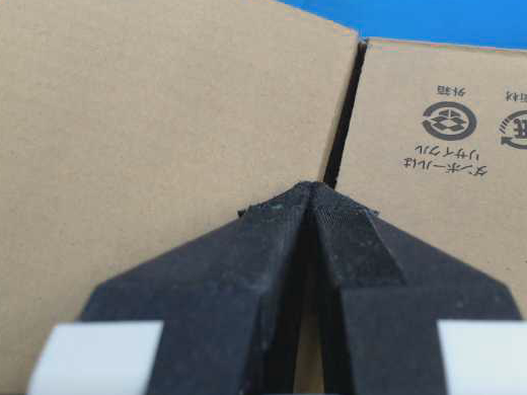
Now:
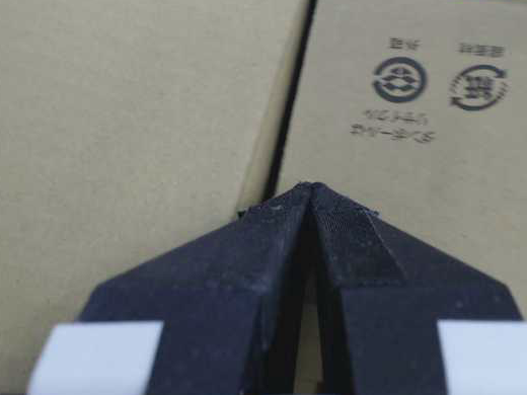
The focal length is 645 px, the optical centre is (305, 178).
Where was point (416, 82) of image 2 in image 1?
[464, 123]
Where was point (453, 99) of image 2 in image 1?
[503, 138]
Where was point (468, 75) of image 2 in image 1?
[516, 118]
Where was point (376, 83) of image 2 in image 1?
[426, 123]
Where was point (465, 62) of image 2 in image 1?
[512, 107]
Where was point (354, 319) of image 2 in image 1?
on the gripper
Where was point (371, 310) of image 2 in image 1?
on the gripper
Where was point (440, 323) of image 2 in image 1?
on the gripper
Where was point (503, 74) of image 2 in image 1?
out of view
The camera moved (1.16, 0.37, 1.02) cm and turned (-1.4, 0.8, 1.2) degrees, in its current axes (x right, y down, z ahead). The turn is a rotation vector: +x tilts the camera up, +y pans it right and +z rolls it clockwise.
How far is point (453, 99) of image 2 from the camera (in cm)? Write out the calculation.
Match in image 1: (503, 138)
Lens distortion: small
Corrected for the turn = (503, 138) rotated by (1.4, -0.8, -1.2) degrees = (493, 118)
Parallax in x = 493 − 453 = 40 px
Pixels from centre = 493 − 305 = 188 px
Depth = (focal length × move right − pixels from centre × move ahead) / parallax = (645 × 1.16 − 188 × 1.02) / 40 = (748.2 − 191.76) / 40 = 556.44 / 40 = 13.9 cm
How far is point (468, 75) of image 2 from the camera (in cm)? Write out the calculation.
Match in image 1: (516, 118)
Lens distortion: small
Corrected for the turn = (516, 118) rotated by (1.4, -0.8, -1.2) degrees = (505, 98)
Parallax in x = 505 − 468 = 37 px
Pixels from centre = 505 − 305 = 200 px
Depth = (focal length × move right − pixels from centre × move ahead) / parallax = (645 × 1.16 − 200 × 1.02) / 37 = (748.2 − 204) / 37 = 544.2 / 37 = 14.7 cm
